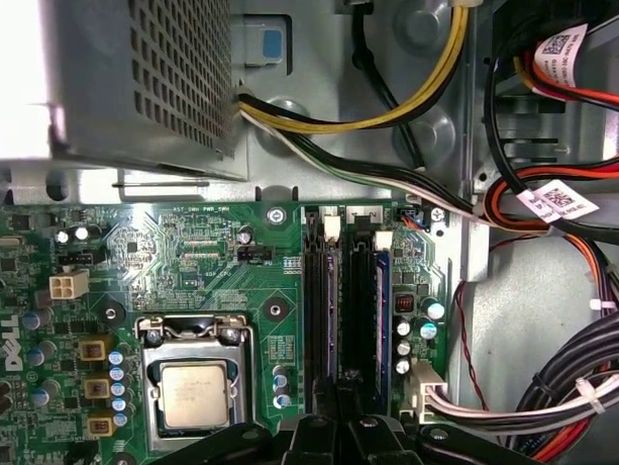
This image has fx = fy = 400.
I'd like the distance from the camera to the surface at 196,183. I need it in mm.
The surface at 196,183 sits about 186 mm away.
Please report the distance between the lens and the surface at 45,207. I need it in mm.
176 mm or so.
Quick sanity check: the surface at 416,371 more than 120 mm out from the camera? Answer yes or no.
Yes.
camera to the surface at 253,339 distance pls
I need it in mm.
184 mm.
